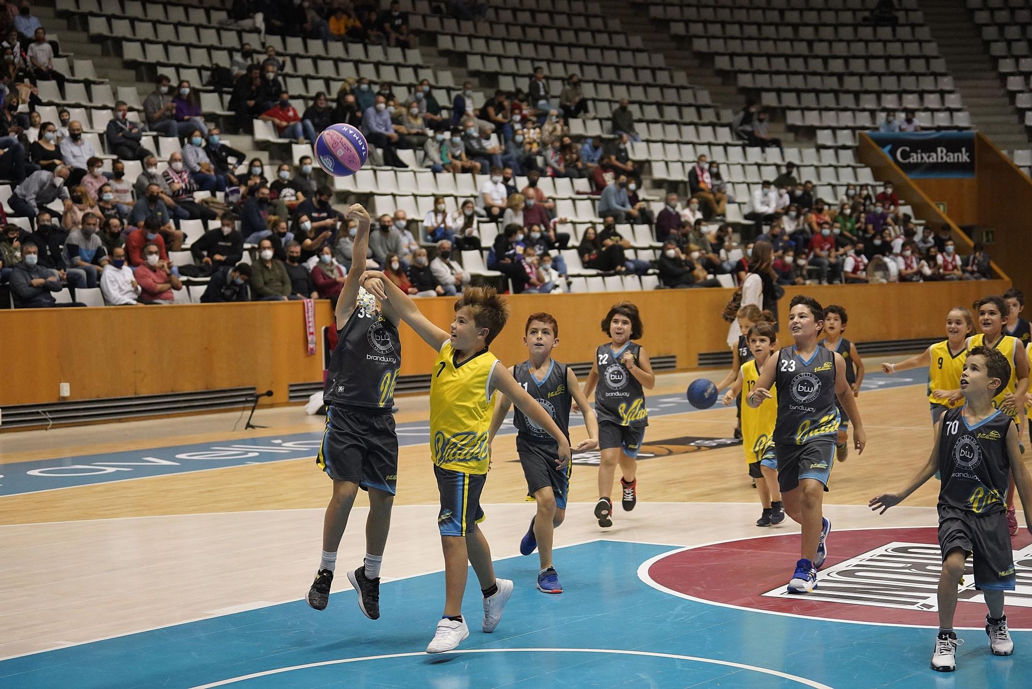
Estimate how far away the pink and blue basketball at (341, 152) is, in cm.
700.8
